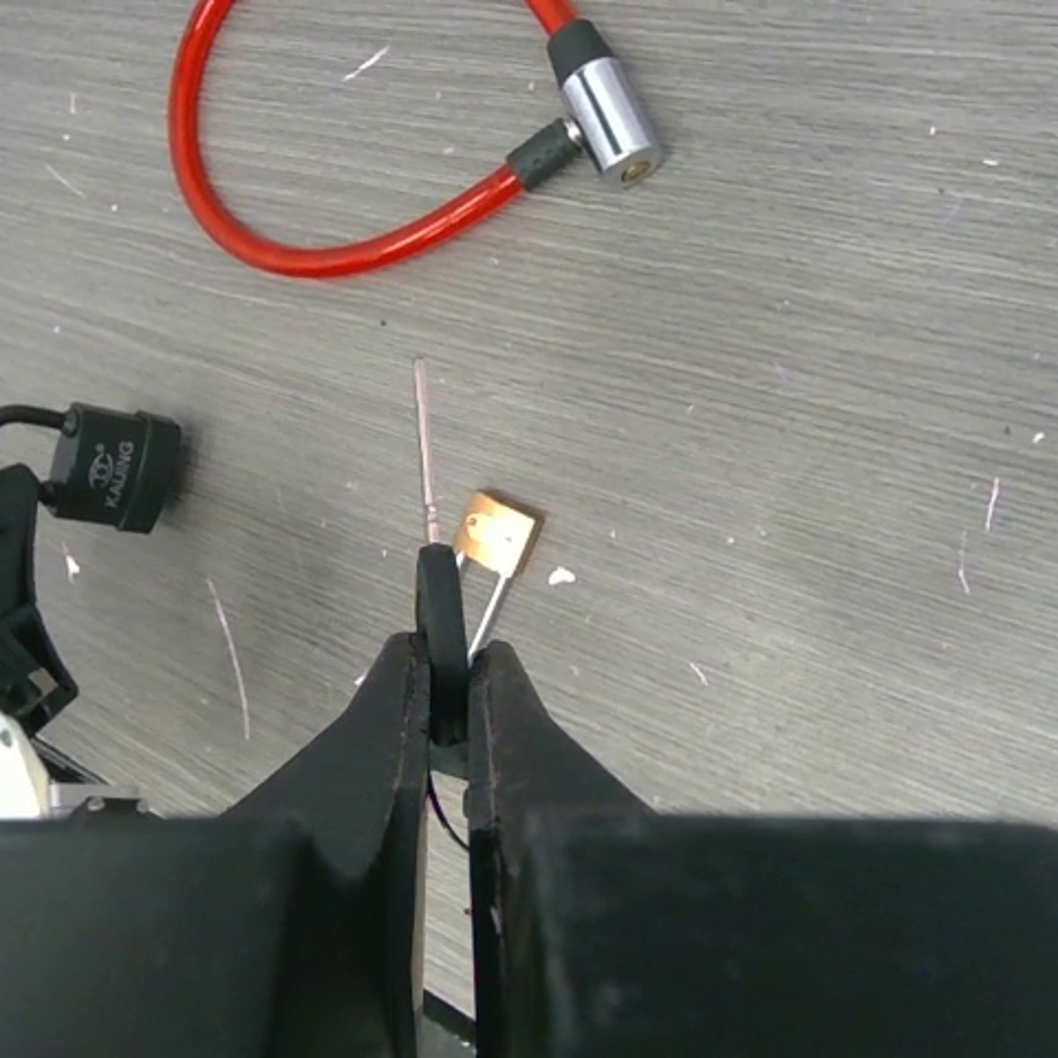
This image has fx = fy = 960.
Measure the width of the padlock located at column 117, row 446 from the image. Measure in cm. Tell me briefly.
Somewhere near 5.6 cm.
